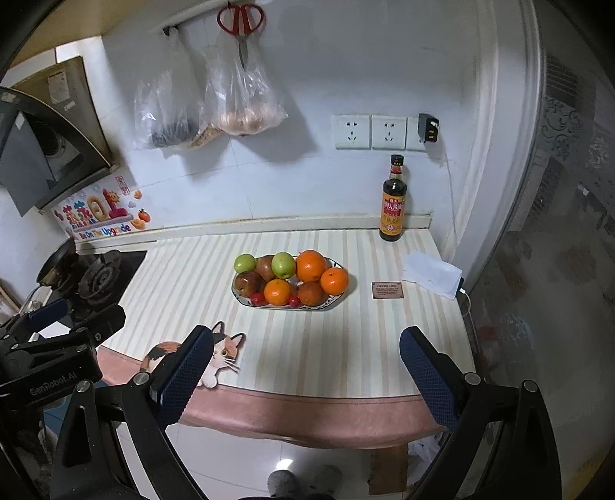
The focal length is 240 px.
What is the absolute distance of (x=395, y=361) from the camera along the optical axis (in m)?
0.417

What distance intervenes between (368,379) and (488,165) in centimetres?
50.9

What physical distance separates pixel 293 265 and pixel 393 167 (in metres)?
0.334

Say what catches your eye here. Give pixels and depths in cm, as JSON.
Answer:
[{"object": "plate", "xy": [328, 300], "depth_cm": 52.4}, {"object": "sauce bottle", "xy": [393, 202], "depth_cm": 56.0}]

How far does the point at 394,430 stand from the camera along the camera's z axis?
322 mm

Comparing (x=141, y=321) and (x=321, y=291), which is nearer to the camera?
(x=321, y=291)

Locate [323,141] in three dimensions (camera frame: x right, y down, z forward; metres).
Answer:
(0.042, -0.294, 0.532)

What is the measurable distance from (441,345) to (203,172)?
2.460 ft

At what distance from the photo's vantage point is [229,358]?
46.2cm

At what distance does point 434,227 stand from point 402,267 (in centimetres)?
22.4

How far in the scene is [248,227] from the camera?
29.06 inches

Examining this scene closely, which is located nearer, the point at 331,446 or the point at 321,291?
the point at 331,446

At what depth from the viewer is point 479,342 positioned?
546 millimetres

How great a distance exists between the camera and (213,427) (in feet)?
1.282

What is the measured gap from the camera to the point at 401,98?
419 mm

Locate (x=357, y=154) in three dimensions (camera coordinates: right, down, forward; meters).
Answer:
(0.128, -0.269, 0.548)

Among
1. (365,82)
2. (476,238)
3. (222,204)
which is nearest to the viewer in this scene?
(365,82)

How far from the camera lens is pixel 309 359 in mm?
448
